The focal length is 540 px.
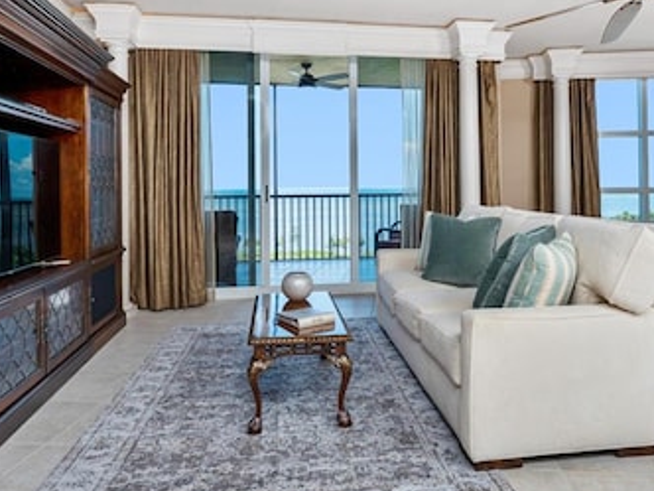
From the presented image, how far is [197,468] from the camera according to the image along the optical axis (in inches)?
85.2

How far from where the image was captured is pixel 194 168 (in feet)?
15.4

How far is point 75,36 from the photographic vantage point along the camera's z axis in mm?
2982

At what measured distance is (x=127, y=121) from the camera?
4558mm

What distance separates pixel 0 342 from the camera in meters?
2.42

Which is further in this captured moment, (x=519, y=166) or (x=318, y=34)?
(x=519, y=166)

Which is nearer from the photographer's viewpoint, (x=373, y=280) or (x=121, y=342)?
(x=121, y=342)

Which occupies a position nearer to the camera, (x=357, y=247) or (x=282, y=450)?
(x=282, y=450)

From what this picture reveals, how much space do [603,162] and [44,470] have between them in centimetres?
592

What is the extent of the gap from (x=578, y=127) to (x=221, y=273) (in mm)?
4095

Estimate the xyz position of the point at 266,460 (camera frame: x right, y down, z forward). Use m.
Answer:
(-0.23, 0.81, 2.21)

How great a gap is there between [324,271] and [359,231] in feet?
2.94

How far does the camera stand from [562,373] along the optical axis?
2051 millimetres

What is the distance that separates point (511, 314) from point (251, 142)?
3.43m

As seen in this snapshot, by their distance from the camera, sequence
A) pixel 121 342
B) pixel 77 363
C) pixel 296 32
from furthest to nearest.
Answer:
1. pixel 296 32
2. pixel 121 342
3. pixel 77 363

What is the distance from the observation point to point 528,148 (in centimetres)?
592

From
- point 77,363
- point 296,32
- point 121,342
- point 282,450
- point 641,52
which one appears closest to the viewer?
point 282,450

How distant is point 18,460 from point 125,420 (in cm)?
43

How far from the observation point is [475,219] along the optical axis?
3504 mm

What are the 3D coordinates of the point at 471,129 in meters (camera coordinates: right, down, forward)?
(1.35, -1.09, 4.87)

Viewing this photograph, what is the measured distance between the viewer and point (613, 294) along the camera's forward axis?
214 centimetres

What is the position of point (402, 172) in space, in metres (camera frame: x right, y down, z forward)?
(0.74, -0.73, 5.16)

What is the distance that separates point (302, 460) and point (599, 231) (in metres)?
1.54
